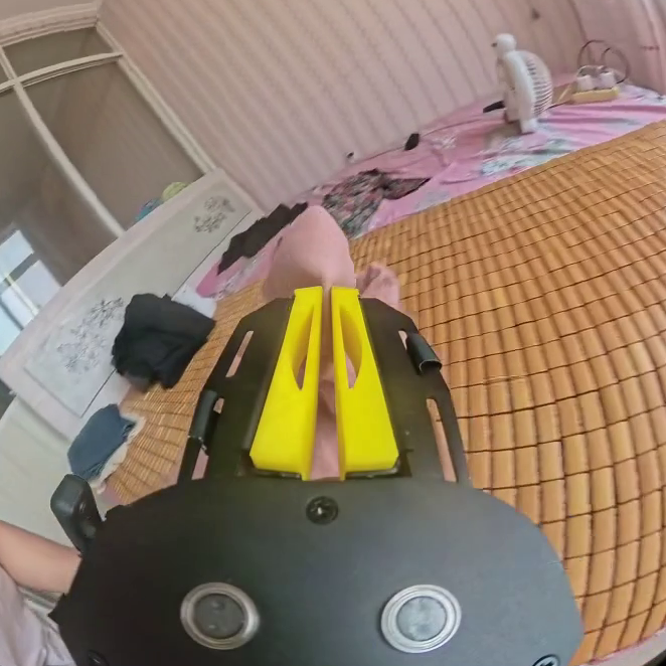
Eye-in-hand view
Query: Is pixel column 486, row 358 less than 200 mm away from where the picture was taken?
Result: No.
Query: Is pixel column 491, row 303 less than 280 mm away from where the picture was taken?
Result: No.
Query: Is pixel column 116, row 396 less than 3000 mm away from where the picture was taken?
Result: Yes.
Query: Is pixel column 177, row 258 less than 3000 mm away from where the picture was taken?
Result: Yes.
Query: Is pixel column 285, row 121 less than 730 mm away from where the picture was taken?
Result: No.
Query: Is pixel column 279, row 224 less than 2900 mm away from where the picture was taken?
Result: Yes.
